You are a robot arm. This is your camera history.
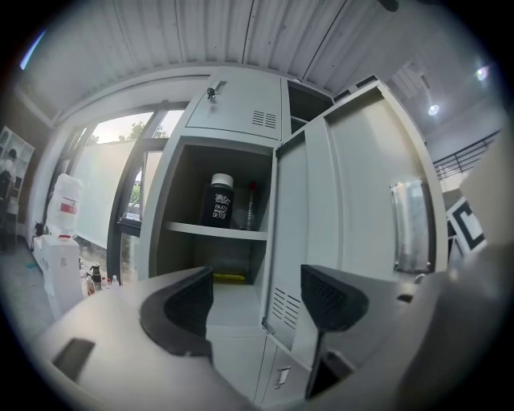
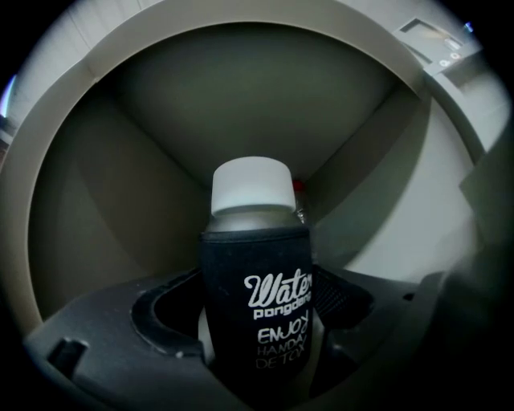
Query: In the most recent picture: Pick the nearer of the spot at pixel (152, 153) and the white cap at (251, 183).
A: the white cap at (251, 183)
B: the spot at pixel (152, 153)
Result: A
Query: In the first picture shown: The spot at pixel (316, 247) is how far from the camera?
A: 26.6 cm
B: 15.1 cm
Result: B
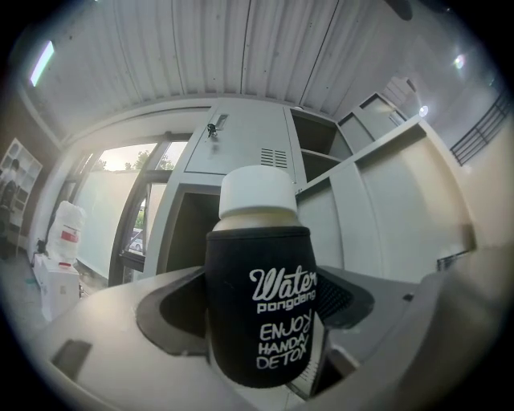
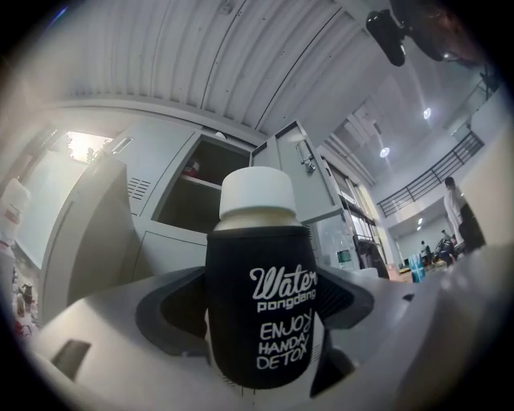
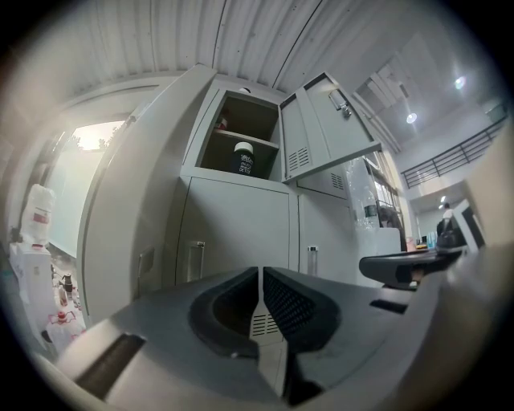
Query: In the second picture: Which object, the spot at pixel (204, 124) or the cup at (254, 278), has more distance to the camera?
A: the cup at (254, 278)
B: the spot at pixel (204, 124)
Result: B
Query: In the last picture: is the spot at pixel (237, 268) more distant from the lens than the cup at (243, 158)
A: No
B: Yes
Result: A
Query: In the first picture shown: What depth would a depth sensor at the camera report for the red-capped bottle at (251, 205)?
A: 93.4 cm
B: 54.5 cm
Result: B
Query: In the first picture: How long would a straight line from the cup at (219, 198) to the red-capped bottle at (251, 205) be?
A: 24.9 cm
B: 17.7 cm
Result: A
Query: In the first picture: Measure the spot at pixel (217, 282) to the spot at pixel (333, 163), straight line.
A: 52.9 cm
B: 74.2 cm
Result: A
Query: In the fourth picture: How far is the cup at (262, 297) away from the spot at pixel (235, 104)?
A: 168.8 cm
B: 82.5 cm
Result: A
